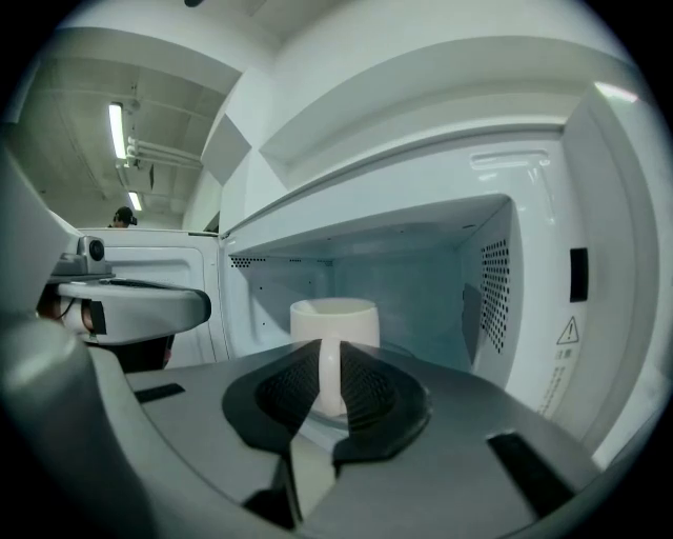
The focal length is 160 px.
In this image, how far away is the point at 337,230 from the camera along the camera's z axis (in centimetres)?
10.7

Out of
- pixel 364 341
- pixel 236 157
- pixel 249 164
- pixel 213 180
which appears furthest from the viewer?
pixel 213 180

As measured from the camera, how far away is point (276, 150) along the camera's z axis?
56.6cm

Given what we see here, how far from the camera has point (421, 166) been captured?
63 mm

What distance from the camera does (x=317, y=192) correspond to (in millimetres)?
100

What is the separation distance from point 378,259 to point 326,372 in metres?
0.27

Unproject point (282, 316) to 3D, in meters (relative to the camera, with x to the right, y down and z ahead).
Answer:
(-0.106, 0.105, 0.293)

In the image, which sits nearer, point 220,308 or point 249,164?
point 220,308

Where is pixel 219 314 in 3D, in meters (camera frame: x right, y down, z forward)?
(-0.166, 0.073, 0.189)

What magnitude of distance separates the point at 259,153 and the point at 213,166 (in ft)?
1.20

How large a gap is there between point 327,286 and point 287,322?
0.14m

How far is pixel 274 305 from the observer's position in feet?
0.93

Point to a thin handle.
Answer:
(328, 384)

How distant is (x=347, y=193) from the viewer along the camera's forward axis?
0.09 m

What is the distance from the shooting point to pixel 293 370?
0.254 ft

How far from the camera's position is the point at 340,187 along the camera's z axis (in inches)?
3.55

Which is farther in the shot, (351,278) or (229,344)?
(351,278)

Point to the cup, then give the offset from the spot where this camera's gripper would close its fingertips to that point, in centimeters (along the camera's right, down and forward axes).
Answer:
(334, 322), offset (0.6, -1.0, 0.4)

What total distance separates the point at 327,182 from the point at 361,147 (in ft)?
1.61
